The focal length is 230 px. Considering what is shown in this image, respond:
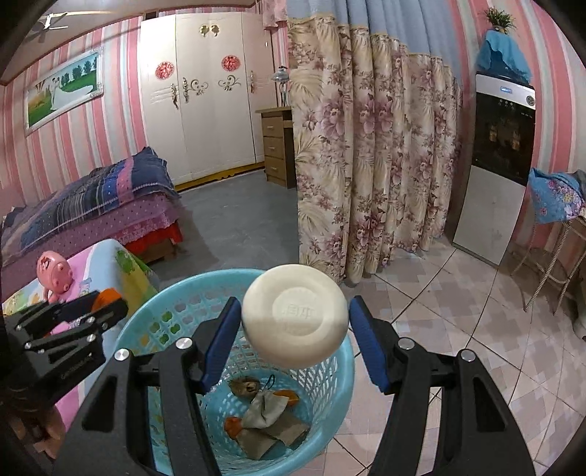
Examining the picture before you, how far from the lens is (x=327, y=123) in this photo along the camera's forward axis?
1.649ft

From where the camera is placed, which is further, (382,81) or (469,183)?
(469,183)

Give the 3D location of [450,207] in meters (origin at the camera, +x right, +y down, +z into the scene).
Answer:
(0.965, -0.205, 1.142)

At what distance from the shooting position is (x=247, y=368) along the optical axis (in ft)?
1.18

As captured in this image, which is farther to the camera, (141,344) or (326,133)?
(326,133)

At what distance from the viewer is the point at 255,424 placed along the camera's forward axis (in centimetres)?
25.0

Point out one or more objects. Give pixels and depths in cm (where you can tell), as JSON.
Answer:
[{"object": "white round soap bar", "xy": [295, 315], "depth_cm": 11.2}, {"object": "light blue mesh basket", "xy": [154, 326]}]

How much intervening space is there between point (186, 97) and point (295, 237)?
1.96 m

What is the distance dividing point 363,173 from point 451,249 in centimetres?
86.9

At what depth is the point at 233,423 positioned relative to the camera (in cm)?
26.6

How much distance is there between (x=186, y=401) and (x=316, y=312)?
81 mm

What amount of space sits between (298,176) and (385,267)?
63.8 cm

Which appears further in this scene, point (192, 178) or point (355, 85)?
point (192, 178)

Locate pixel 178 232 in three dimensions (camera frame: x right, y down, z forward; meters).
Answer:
(-0.615, -0.041, 1.097)

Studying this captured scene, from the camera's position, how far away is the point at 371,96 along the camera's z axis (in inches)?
20.39

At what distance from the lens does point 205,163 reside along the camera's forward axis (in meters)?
2.31

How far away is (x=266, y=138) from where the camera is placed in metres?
2.01

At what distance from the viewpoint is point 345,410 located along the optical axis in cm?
12.8
